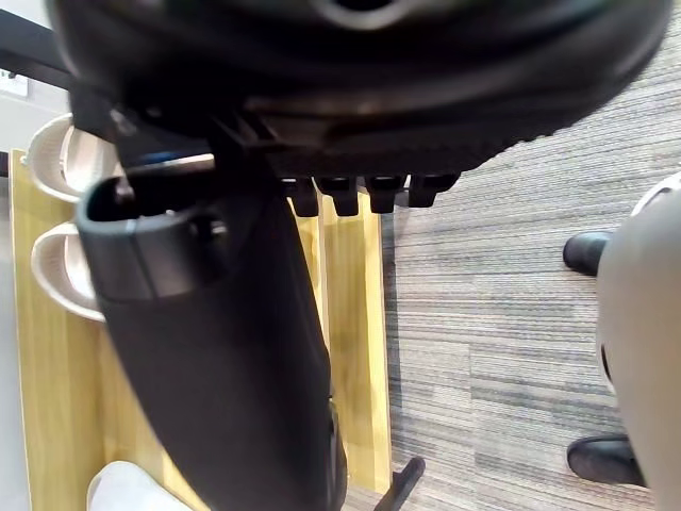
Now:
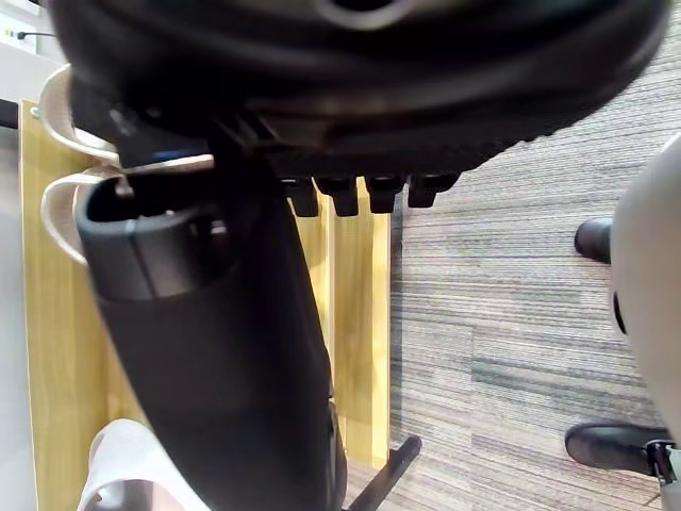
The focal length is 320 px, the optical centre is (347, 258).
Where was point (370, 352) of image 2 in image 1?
[368, 375]
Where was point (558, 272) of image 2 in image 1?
[549, 286]
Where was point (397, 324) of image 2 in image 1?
[394, 343]
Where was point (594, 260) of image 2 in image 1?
[584, 274]
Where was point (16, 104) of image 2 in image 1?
[7, 154]
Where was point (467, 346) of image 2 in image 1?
[465, 363]
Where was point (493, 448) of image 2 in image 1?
[496, 466]
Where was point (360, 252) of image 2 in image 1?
[353, 275]
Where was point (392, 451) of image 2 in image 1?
[395, 474]
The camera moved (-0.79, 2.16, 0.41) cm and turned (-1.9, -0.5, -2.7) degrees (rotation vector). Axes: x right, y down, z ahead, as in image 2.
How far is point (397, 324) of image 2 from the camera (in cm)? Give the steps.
Match in image 1: (394, 343)
Lens distortion: small
Corrected for the turn = (394, 343) rotated by (1.9, 0.5, 2.7) degrees = (393, 334)
Parallax in y = 334 - 324 = 10 px
Pixels from centre = 334 - 258 = 76 px
Depth = (focal length × move down - pixels from centre × move ahead) / parallax = (320 × 2.16 - 76 × 0.41) / 10 = (691.2 - 31.16) / 10 = 660.04 / 10 = 66.0 cm
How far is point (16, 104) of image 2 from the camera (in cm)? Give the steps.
Match in image 1: (7, 154)
Lens distortion: too large to triangulate
Depth ≈ 31.1 cm
